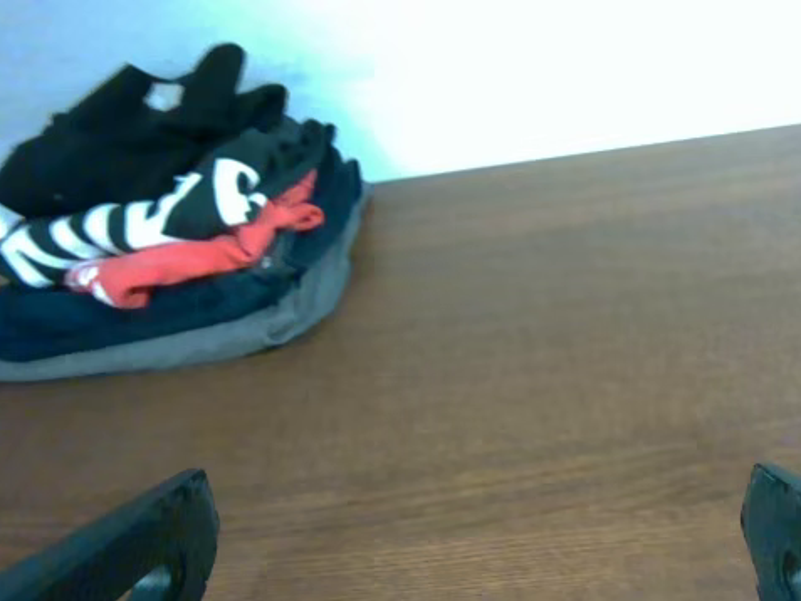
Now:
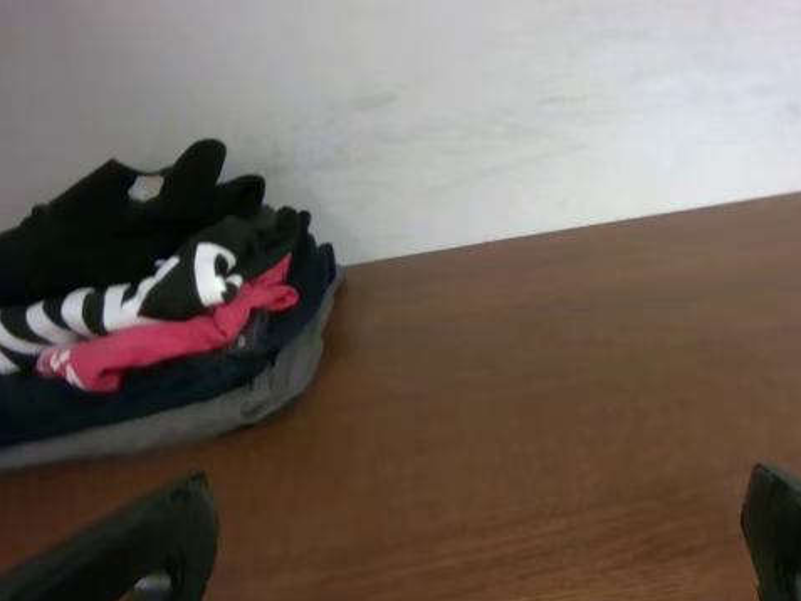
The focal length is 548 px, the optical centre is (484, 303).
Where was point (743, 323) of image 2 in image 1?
[791, 258]
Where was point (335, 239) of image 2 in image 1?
[361, 155]
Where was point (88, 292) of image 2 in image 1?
[111, 208]
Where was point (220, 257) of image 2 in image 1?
[242, 174]
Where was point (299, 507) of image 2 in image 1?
[325, 430]
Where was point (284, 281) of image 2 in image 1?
[309, 199]
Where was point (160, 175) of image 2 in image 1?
[179, 82]
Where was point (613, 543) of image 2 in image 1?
[639, 482]
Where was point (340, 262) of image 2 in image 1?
[367, 180]
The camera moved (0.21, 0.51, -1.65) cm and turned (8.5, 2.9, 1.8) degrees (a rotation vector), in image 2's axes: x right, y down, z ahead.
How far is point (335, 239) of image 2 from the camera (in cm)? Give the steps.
In image 1: (361, 155)
Lens distortion: small
With the camera's turn undone = (361, 155) rotated by (-8.5, -2.9, -1.8) degrees = (332, 242)
Shift in x = 332 − 335 = -3 px, too small to triangulate
Depth ≈ 61.7 cm
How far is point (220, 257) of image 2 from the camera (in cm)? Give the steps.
In image 1: (242, 174)
Lens distortion: small
With the camera's turn undone = (242, 174) rotated by (-8.5, -2.9, -1.8) degrees = (211, 263)
Shift in x = 211 − 220 = -9 px, too small to triangulate
Depth ≈ 38.7 cm
